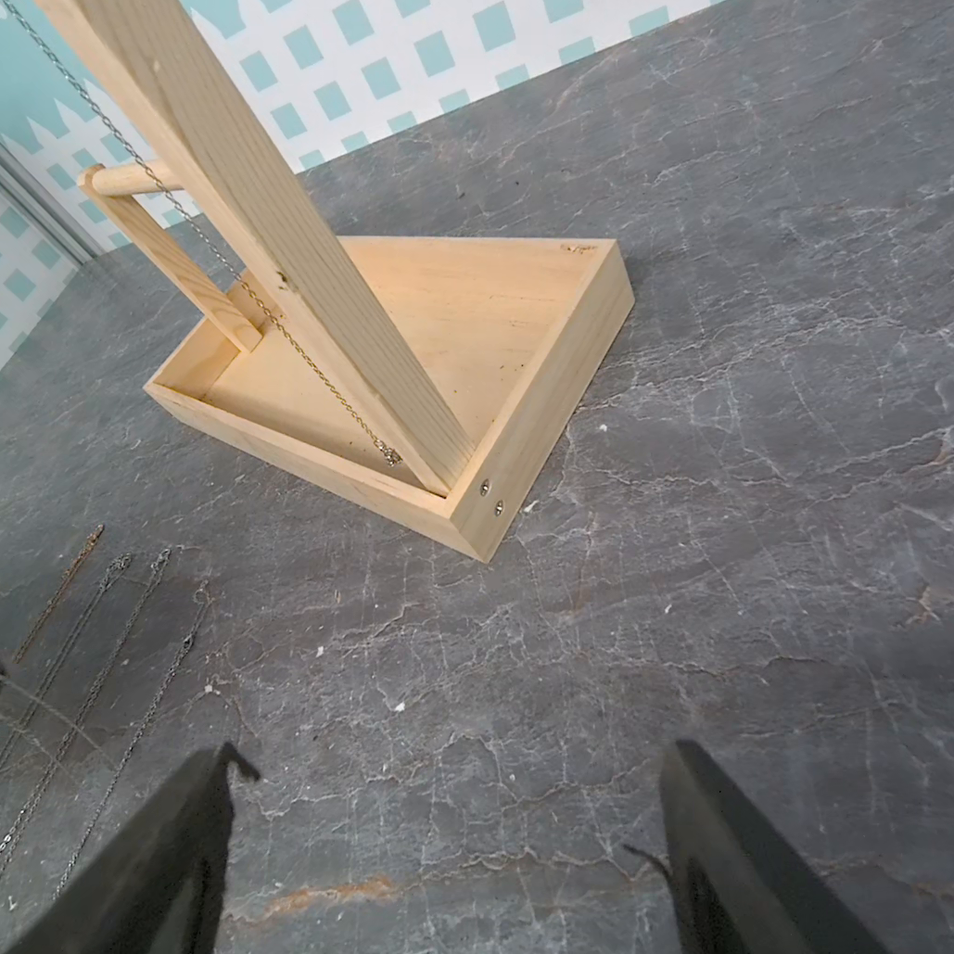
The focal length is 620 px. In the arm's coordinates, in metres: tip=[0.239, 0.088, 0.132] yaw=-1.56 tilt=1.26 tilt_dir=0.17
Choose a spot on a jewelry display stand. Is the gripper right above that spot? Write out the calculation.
Jewelry display stand: at (392, 364)
Going straight down, the gripper lands at: (643, 933)
Offset right in the image ~ -0.034 m
Offset up in the image ~ 0.138 m
Image right, in the arm's axes = (cos(yaw), sin(yaw)) = (cos(-1.56), sin(-1.56)) = (0.011, -1.000)
Image up, in the arm's axes = (-sin(yaw), cos(yaw)) = (1.000, 0.011)
Move = offset right * image right + offset up * image up = -0.034 * (0.011, -1.000) + 0.138 * (1.000, 0.011) = (0.138, 0.036) m
New position = tip + move = (0.239, 0.088) + (0.138, 0.036) = (0.377, 0.124) m
Distance to move = sqrt(0.138**2 + 0.036**2) = 0.143 m
Lined up (within 0.02 m)? 0.143 >= 0.02, so no
